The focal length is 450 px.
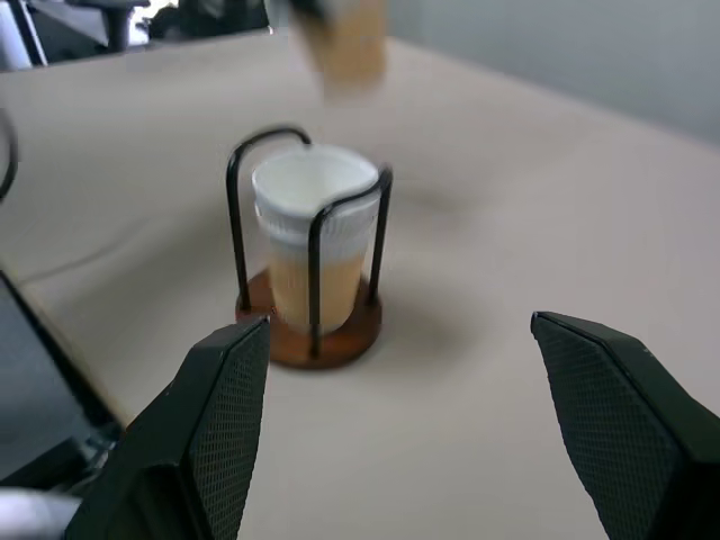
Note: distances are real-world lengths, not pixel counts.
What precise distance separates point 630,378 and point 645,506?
0.061ft

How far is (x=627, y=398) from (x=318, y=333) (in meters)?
0.234

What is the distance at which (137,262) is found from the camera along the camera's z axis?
0.360 m

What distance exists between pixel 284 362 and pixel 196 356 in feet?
0.716

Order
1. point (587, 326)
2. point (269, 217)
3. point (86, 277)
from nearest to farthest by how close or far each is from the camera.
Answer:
point (587, 326) → point (269, 217) → point (86, 277)

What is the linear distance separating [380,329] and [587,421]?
23.1 cm

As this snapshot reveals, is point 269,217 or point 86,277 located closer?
point 269,217

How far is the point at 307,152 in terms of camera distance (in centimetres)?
27.6

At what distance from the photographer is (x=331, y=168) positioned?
0.273m

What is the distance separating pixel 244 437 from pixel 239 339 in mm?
18

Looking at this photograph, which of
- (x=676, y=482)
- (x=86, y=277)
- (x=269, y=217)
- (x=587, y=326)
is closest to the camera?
(x=676, y=482)

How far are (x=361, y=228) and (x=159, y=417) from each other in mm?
201

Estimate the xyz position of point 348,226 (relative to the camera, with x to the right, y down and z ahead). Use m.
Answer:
(-0.003, -0.024, 0.249)

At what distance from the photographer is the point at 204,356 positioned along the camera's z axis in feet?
0.250

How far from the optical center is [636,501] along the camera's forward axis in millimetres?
67

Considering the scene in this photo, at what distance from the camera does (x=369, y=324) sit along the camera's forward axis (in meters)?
0.308

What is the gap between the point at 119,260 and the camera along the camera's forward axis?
0.362m

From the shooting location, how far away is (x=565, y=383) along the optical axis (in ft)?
0.293

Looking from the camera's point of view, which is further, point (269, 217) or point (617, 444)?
point (269, 217)

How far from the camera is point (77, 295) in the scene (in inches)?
13.01

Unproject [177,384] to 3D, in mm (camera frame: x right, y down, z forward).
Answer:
(-28, 18, 70)

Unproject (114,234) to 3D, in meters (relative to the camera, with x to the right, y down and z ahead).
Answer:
(-0.210, -0.030, 0.387)
